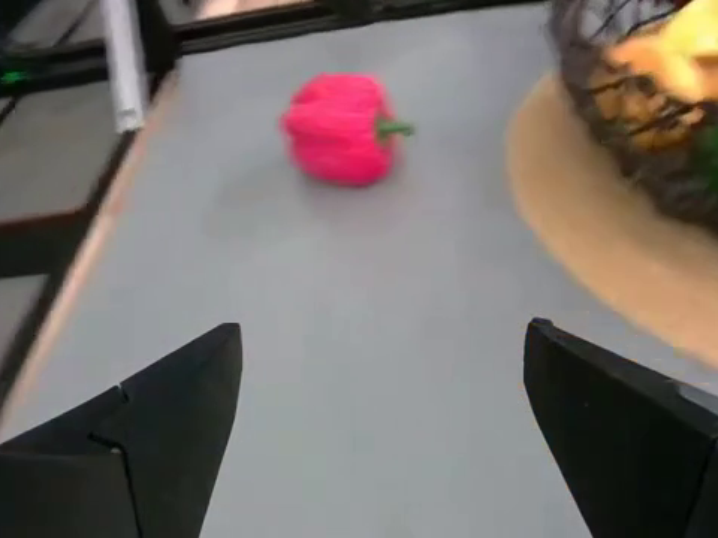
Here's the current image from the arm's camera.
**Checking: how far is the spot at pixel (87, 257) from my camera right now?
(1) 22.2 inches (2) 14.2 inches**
(2)

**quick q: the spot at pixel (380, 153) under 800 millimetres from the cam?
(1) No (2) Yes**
(2)

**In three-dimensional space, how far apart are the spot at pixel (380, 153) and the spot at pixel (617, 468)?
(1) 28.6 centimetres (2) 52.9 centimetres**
(1)

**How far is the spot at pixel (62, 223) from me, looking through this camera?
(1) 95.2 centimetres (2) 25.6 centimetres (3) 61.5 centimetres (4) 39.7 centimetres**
(4)

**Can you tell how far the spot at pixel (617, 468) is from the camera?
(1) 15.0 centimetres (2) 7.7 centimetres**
(2)

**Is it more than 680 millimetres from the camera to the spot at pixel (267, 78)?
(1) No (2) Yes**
(1)

